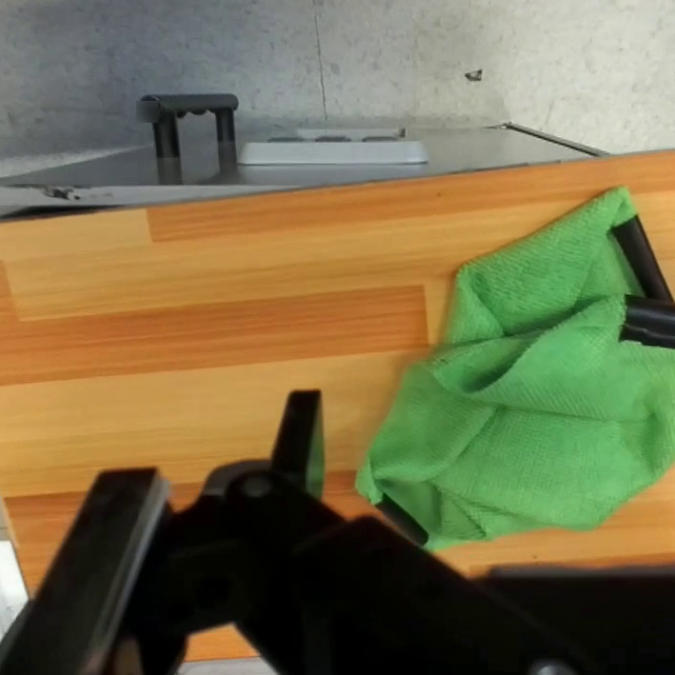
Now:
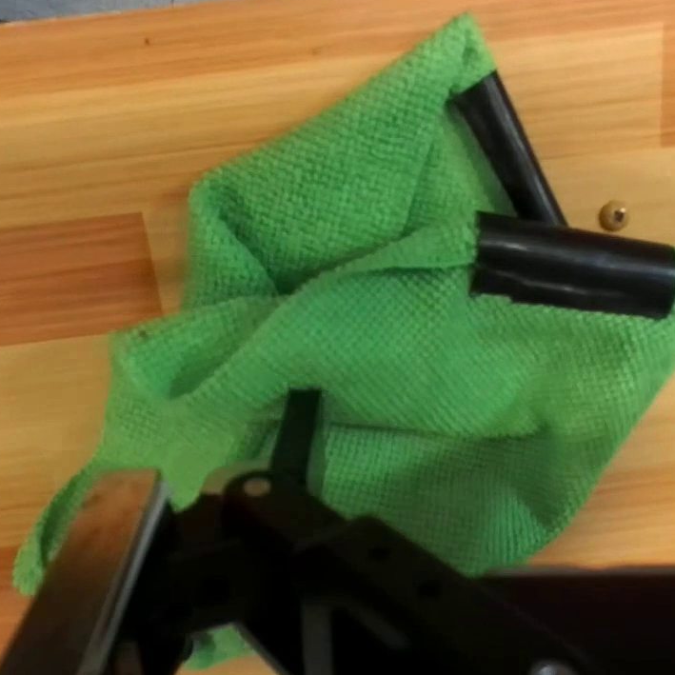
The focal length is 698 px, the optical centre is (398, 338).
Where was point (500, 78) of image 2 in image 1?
[639, 218]
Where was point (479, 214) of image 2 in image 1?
[626, 297]
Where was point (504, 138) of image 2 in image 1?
[638, 250]
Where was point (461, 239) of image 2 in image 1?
[617, 311]
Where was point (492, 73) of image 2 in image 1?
[635, 216]
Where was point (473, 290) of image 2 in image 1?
[621, 338]
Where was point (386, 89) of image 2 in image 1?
[572, 224]
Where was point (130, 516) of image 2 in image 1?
on the gripper
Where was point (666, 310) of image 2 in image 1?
out of view
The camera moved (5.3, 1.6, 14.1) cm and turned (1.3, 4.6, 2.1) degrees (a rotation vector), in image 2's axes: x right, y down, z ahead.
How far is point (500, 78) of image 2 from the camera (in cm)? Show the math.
Same point in image 1: (639, 218)
Lens distortion: small
Without the rotation = (639, 218) rotated by (-1.3, -4.6, -2.1) degrees = (573, 229)
Disparity in y = 229 − 78 = 151 px
Pixels from centre = 229 − 338 = -109 px
Depth = (focal length × move down − pixels from centre × move ahead) ÷ disparity = (698 × 1.6 − (-109) × 14.1) ÷ 151 = (1116.8 − (-1536.9)) ÷ 151 = 2653.7 ÷ 151 = 17.6 cm
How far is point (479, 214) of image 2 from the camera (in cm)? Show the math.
Same point in image 1: (626, 297)
Lens distortion: small
Without the rotation = (626, 297) rotated by (-1.3, -4.6, -2.1) degrees = (564, 307)
Disparity in y = 307 − 214 = 93 px
Pixels from centre = 307 − 338 = -31 px
Depth = (focal length × move down − pixels from centre × move ahead) ÷ disparity = (698 × 1.6 − (-31) × 14.1) ÷ 93 = (1116.8 − (-437.1)) ÷ 93 = 1553.9 ÷ 93 = 16.7 cm
